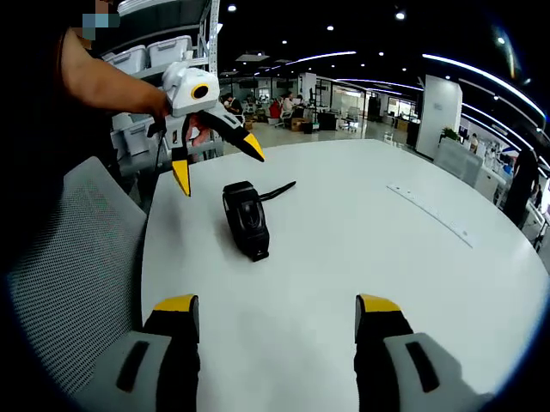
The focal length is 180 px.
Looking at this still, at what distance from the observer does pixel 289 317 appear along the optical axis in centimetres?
17.5

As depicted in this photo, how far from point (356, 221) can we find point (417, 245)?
127 mm

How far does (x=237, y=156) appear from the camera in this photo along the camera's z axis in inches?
24.05

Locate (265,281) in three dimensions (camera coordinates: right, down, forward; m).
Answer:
(-0.015, 0.087, 0.215)

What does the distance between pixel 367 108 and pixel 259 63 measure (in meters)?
3.939

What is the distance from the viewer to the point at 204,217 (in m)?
0.325

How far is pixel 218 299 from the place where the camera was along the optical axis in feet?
0.627

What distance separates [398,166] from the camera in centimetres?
57.8

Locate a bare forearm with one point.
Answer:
(113,86)

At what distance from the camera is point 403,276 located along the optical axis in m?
0.203

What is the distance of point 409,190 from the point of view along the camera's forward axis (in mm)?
418

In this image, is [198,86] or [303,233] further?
[303,233]

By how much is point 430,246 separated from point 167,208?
546 millimetres

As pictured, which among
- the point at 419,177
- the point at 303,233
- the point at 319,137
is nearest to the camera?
the point at 303,233

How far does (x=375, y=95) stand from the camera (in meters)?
4.650

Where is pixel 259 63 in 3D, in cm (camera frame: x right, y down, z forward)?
(-60.1, -498.7, 456.1)

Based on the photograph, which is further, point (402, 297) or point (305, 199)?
point (305, 199)

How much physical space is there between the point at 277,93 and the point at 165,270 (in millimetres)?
6589
